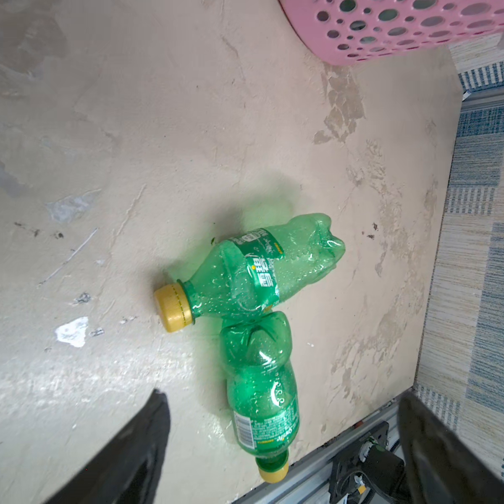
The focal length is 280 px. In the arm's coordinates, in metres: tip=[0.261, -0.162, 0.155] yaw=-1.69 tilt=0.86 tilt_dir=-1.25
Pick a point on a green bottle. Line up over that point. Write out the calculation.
Green bottle: pixel (261, 265)
Going straight down, the gripper lands at: (126, 304)
Gap right in the picture ≈ 0.075 m
Gap up in the picture ≈ 0.021 m
Picture right, in the arm's axes = (cos(yaw), sin(yaw)) = (cos(-1.69), sin(-1.69)) = (-0.119, -0.993)
Picture up, in the arm's axes = (-sin(yaw), cos(yaw)) = (0.993, -0.119)
Move = gap right × picture right + gap up × picture up = 0.075 × (-0.119, -0.993) + 0.021 × (0.993, -0.119) = (0.012, -0.077) m
Target = tip + move = (0.261, -0.162) + (0.012, -0.077) = (0.273, -0.239) m
Distance to move = √(0.012² + (-0.077)²) = 0.078 m
Lined up to begin with (within 0.02 m)? 0.078 ≥ 0.02, so no
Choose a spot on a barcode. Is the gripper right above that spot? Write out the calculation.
Barcode: pixel (241, 421)
Going straight down, the gripper lands at: (126, 304)
Gap right in the picture ≈ 0.067 m
Gap up in the picture ≈ -0.102 m
Picture right, in the arm's axes = (cos(yaw), sin(yaw)) = (cos(-1.69), sin(-1.69)) = (-0.119, -0.993)
Picture up, in the arm's axes = (-sin(yaw), cos(yaw)) = (0.993, -0.119)
Move = gap right × picture right + gap up × picture up = 0.067 × (-0.119, -0.993) + (-0.102) × (0.993, -0.119) = (-0.109, -0.054) m
Target = tip + move = (0.261, -0.162) + (-0.109, -0.054) = (0.152, -0.216) m
Distance to move = √((-0.109)² + (-0.054)²) = 0.122 m
Lined up (within 0.02 m)? 0.122 ≥ 0.02, so no
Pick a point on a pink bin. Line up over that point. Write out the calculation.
Pink bin: pixel (347, 30)
Going straight down, the gripper lands at: (126, 304)
Gap right in the picture ≈ 0.167 m
Gap up in the picture ≈ 0.199 m
Picture right, in the arm's axes = (cos(yaw), sin(yaw)) = (cos(-1.69), sin(-1.69)) = (-0.119, -0.993)
Picture up, in the arm's axes = (-sin(yaw), cos(yaw)) = (0.993, -0.119)
Move = gap right × picture right + gap up × picture up = 0.167 × (-0.119, -0.993) + 0.199 × (0.993, -0.119) = (0.178, -0.190) m
Target = tip + move = (0.261, -0.162) + (0.178, -0.190) = (0.439, -0.352) m
Distance to move = √(0.178² + (-0.190)²) = 0.260 m
Lined up to begin with (within 0.02 m)? 0.260 ≥ 0.02, so no
